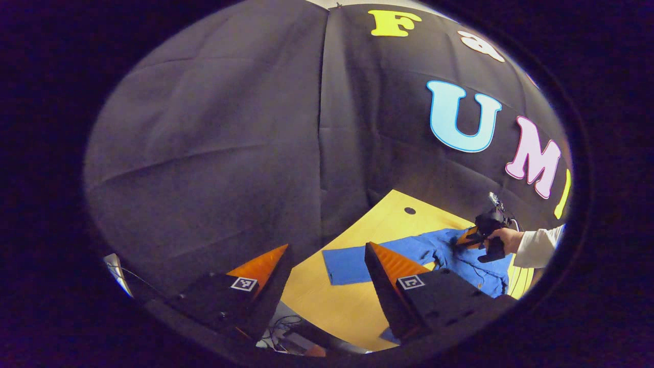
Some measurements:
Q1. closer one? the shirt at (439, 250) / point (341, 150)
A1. shirt at (439, 250)

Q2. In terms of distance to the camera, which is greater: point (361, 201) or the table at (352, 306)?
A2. point (361, 201)

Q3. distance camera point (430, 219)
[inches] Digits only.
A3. 22.0

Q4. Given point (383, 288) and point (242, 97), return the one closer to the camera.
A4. point (383, 288)

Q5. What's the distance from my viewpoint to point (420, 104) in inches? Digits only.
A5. 19.2

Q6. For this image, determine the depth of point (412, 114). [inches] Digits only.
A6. 21.1

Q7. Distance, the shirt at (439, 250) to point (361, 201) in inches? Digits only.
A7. 22.4

